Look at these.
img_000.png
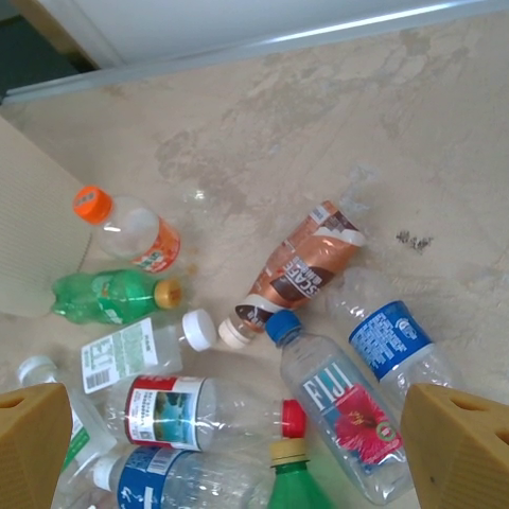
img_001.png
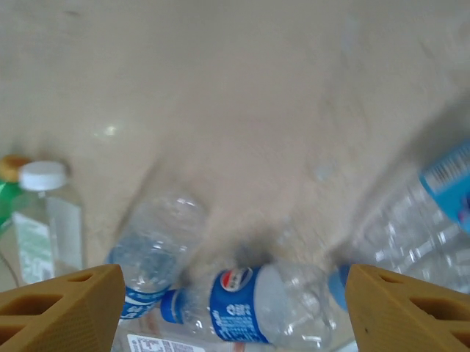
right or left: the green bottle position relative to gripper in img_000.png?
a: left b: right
a
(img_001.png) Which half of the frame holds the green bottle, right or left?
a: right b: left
b
